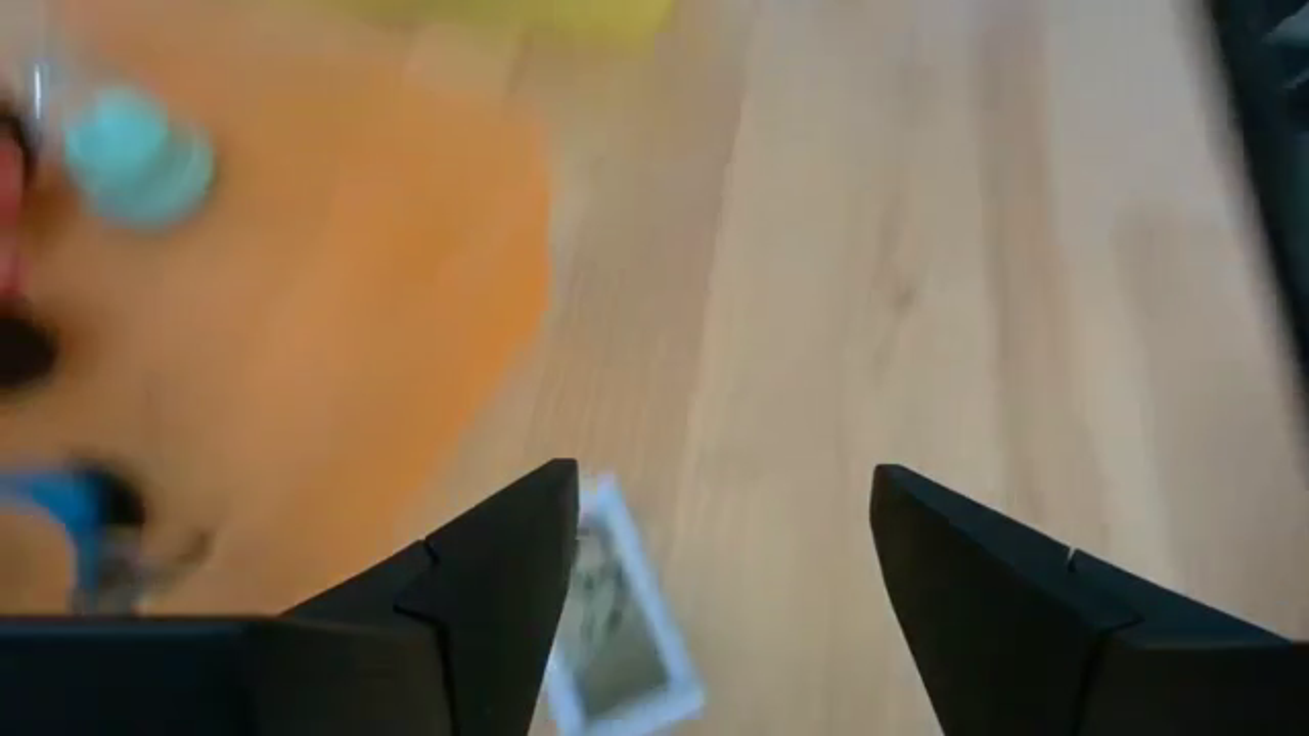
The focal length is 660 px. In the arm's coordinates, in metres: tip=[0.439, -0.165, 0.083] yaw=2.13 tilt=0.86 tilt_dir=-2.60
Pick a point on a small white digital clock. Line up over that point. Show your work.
Small white digital clock: at (612, 628)
Where the gripper would land: (690, 594)
Gap right in the image: about -0.021 m
Gap up in the image: about -0.011 m
Image right, in the arm's axes = (cos(yaw), sin(yaw)) = (cos(2.13), sin(2.13)) = (-0.531, 0.848)
Image up, in the arm's axes = (-sin(yaw), cos(yaw)) = (-0.848, -0.531)
Move = gap right * image right + gap up * image up = -0.021 * (-0.531, 0.848) + (-0.011) * (-0.848, -0.531) = (0.020, -0.012) m
New position = tip + move = (0.439, -0.165) + (0.020, -0.012) = (0.459, -0.177) m
Length of the move = sqrt(0.020^2 + (-0.012)^2) = 0.023 m
Already lined up (within 0.02 m)? 0.023 >= 0.02, so no
